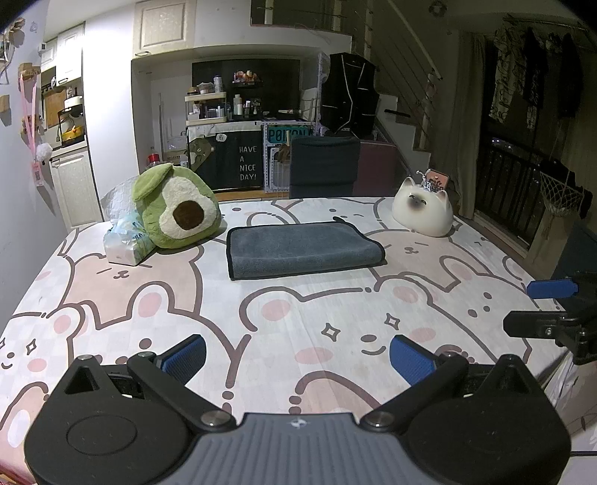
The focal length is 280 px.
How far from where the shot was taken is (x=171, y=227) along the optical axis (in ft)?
1.719

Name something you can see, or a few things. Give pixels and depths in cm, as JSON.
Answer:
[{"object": "cat figurine", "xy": [424, 209], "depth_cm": 64.1}, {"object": "grey folded towel", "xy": [304, 249], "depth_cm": 56.0}, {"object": "counter", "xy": [299, 313], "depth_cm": 42.9}, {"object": "tissue pack", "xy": [127, 243], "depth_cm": 48.4}, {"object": "avocado plush", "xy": [175, 209], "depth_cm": 53.0}]

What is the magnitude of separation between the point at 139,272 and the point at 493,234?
3215 mm

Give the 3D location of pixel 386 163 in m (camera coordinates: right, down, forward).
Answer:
(0.736, -0.899, 2.085)

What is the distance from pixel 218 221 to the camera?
608 mm

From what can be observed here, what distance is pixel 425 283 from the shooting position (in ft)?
1.650

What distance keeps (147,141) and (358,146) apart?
5.926 ft

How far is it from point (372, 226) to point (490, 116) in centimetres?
197.7

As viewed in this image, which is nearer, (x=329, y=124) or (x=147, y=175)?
(x=147, y=175)

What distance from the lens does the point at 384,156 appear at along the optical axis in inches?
80.45

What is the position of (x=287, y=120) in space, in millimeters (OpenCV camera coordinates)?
(-78, -1268, 2081)

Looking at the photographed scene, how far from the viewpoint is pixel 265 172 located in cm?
220.6

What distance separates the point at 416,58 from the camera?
70.24 inches

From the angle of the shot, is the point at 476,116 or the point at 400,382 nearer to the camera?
the point at 400,382

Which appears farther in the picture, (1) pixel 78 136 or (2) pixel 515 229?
(2) pixel 515 229

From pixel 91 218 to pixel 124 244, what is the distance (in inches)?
85.81

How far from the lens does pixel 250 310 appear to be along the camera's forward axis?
42.9cm

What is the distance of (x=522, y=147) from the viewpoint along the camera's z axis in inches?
75.10
